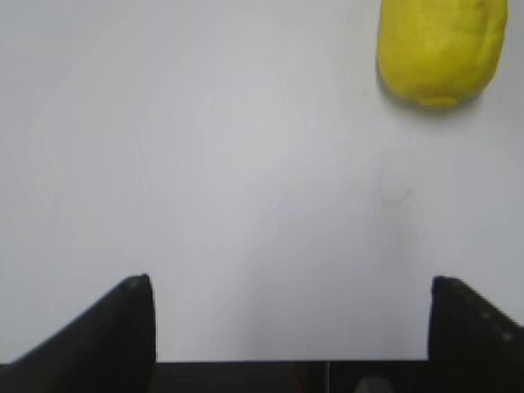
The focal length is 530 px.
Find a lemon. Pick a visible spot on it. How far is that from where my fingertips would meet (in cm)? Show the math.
Where the fingertips would meet: pixel (290, 317), depth ~ 12.0 cm
Lemon: pixel (441, 19), depth ~ 22.8 cm
Ahead = object depth - fingertip depth = 22.8 - 12.0 = 10.8 cm
Right of the fingertips ~ 6.7 cm
Down from the fingertips ~ -9.9 cm
Straight-line distance = sqrt(ahead**2 + right**2 + down**2) = sqrt(10.8**2 + 6.7**2 + (-9.9)**2) = 16.1 cm
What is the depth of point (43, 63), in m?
0.313
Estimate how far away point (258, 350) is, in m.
0.291
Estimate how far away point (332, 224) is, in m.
0.294
